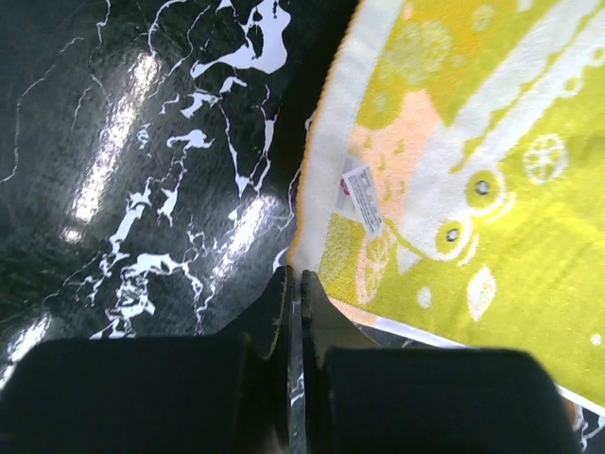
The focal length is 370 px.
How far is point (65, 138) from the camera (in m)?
0.184
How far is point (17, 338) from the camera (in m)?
0.221
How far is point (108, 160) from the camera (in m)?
0.192
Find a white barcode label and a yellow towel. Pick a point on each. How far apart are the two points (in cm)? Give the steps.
White barcode label: at (357, 180), depth ≈ 21.1 cm
Yellow towel: at (469, 103), depth ≈ 21.4 cm
Offset in the image plane ≈ 8.0 cm
Depth offset = 21.4 - 21.1 = 0.3 cm
Total distance = √(offset in the image plane² + depth offset²) = √(8.0² + 0.3²) = 8.0 cm
